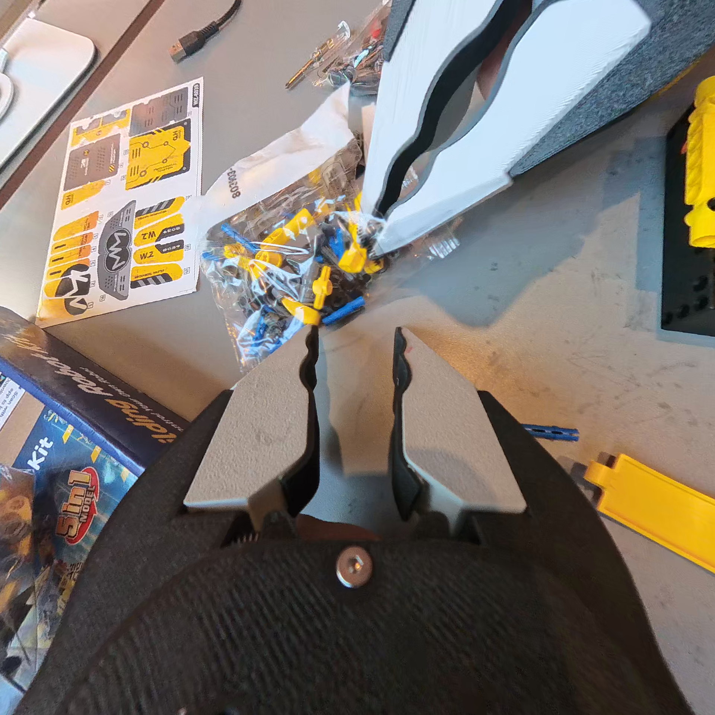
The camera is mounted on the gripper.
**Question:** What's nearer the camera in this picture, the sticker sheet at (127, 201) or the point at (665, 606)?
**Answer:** the point at (665, 606)

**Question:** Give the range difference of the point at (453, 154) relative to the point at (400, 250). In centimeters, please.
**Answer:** -5.8 cm

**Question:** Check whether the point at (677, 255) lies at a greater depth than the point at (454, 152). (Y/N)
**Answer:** Y

